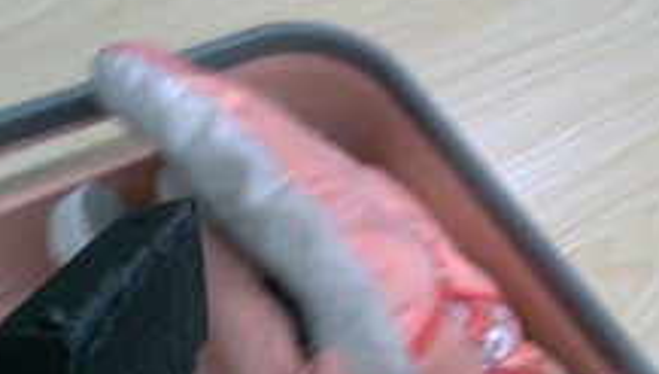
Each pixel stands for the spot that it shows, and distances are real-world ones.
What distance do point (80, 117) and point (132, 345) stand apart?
140 millimetres

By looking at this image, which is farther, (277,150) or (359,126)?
(359,126)

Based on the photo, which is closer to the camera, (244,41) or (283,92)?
(244,41)

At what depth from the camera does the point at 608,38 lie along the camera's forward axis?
1.244ft

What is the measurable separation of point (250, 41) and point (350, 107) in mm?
44

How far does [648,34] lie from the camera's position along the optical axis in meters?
0.385

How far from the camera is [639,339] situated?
0.275m

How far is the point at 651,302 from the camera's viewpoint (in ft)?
0.936

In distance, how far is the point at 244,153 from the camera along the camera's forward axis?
0.165m

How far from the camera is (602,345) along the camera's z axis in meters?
0.179

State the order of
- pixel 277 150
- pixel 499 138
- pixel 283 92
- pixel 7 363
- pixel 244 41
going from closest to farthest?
pixel 7 363 → pixel 277 150 → pixel 244 41 → pixel 283 92 → pixel 499 138

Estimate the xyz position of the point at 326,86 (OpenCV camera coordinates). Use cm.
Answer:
(0.0, -3.5, 23.6)

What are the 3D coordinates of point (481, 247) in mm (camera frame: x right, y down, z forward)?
(49, 20, 209)

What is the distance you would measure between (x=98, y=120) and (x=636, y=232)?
24.2cm

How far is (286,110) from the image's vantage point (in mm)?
243

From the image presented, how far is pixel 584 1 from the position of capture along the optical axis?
0.393 meters

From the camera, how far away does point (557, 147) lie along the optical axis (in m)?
0.327

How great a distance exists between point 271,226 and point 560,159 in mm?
211

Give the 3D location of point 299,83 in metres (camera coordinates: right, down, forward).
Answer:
(-0.010, -0.036, 0.234)

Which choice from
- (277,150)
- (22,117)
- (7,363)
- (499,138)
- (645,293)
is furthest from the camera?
(499,138)

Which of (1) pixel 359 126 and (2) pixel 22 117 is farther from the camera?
(1) pixel 359 126

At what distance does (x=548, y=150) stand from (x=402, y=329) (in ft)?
0.685

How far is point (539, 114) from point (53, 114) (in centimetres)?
23.7
